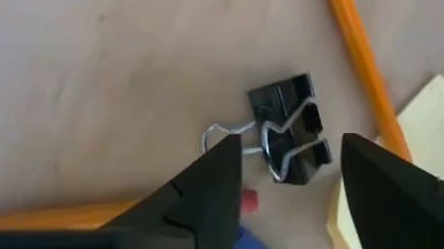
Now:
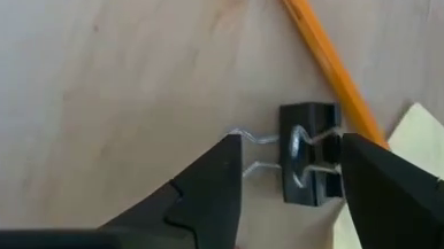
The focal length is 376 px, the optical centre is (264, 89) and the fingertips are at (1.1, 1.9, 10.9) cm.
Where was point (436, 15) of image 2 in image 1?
out of view
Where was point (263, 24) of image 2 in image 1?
out of view
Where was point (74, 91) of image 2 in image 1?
[108, 23]
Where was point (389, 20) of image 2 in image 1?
out of view
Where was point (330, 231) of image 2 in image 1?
[337, 185]
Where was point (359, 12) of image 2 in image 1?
out of view
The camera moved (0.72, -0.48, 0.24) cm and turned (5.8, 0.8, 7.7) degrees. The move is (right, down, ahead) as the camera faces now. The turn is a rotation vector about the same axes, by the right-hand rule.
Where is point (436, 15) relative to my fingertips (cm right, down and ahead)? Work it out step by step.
Same point in image 1: out of view, so can't triangulate
Depth ≈ 15.4 cm
Right of the camera = (x - centre x) * depth / focal length = (436 - 264) * 15.4 / 376 = 7.0 cm
Down from the camera = (y - centre y) * depth / focal length = (15 - 89) * 15.4 / 376 = -3.0 cm
From the fingertips = (right, down, depth) - fingertips = (7.0, -3.0, 15.4) - (1.1, 1.9, 10.9) = (5.9, -4.9, 4.5) cm
Between the fingers? no
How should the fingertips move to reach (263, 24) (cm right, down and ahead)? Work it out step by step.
Same point in image 1: out of view, so can't triangulate
Depth ≈ 13.3 cm
Right of the camera = (x - centre x) * depth / focal length = (263 - 264) * 13.3 / 376 = 0.0 cm
Down from the camera = (y - centre y) * depth / focal length = (24 - 89) * 13.3 / 376 = -2.3 cm
From the fingertips = (right, down, depth) - fingertips = (0.0, -2.3, 13.3) - (1.1, 1.9, 10.9) = (-1.1, -4.2, 2.4) cm
Between the fingers? no
